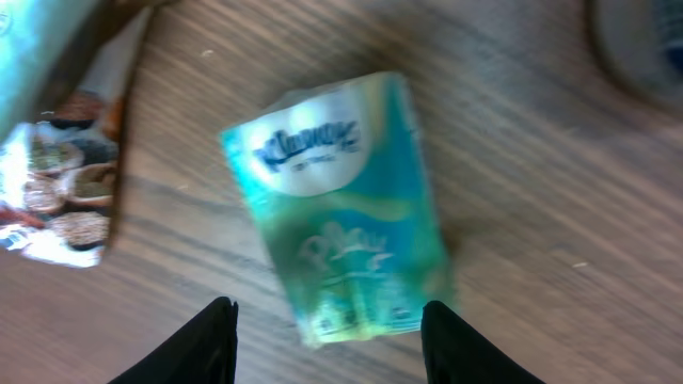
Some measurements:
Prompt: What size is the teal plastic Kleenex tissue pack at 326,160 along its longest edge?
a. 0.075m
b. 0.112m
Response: a

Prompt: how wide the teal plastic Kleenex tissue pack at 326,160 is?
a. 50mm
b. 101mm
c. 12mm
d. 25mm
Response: a

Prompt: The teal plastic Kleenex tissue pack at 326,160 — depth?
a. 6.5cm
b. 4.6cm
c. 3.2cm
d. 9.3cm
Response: d

